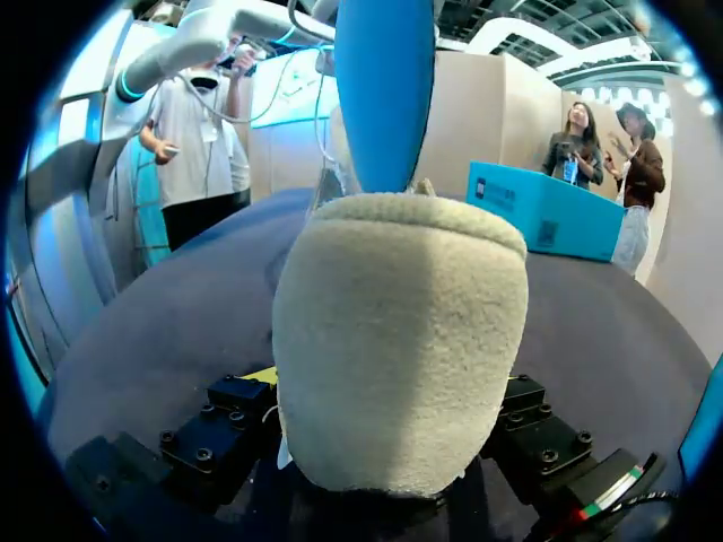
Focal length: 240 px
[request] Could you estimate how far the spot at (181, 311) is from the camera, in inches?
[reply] It's 7.2 in away.
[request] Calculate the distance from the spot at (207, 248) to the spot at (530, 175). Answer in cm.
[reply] It comes to 57.3 cm.
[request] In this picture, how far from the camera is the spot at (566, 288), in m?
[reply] I'd estimate 0.254 m.
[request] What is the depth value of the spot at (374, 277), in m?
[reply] That's 0.047 m.
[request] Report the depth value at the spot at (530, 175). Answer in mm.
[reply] Estimated at 331 mm.
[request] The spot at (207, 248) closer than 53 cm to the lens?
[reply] Yes.
